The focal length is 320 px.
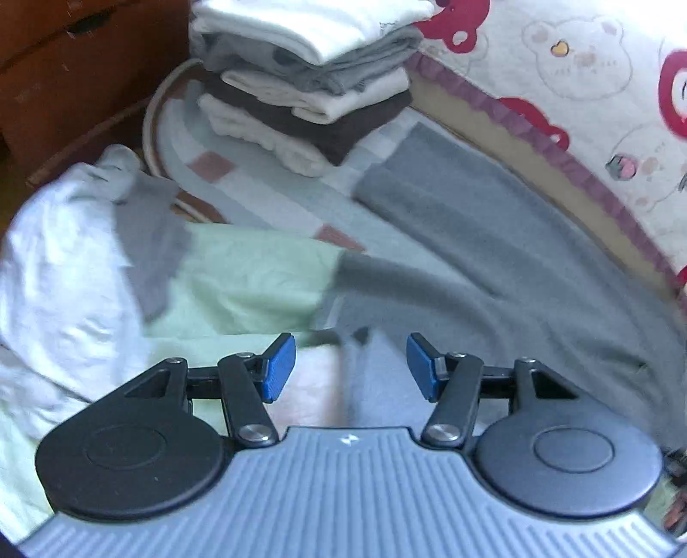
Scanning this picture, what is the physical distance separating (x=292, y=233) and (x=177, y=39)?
486 mm

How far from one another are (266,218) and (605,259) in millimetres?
775

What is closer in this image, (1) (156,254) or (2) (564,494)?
(2) (564,494)

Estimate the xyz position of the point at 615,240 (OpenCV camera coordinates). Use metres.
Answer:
(0.678, -0.079, 0.591)

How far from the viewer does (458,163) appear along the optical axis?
0.618 meters

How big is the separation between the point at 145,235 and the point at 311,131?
0.282 metres

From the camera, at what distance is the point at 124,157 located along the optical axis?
0.447 meters

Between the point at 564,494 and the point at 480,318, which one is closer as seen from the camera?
the point at 564,494

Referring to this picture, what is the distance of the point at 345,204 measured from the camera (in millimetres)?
488

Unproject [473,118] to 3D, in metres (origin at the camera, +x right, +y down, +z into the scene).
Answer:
(0.301, -0.365, 0.658)

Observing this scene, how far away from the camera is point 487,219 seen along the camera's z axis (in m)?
0.545

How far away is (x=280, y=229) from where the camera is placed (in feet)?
1.448

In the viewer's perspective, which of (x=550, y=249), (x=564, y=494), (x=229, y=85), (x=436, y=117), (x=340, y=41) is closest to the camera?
(x=564, y=494)

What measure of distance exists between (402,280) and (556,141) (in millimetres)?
543

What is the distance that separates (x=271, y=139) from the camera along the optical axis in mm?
456

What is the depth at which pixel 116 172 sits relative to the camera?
16.73 inches

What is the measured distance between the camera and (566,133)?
53.8cm

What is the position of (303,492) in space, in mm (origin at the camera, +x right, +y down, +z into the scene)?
(-8, 39, 46)

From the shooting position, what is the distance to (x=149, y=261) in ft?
1.207

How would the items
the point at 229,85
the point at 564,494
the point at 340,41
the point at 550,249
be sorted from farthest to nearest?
the point at 550,249, the point at 229,85, the point at 340,41, the point at 564,494

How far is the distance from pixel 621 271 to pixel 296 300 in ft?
2.656

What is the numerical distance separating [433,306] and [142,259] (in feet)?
1.269

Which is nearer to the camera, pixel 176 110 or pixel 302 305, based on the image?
pixel 302 305
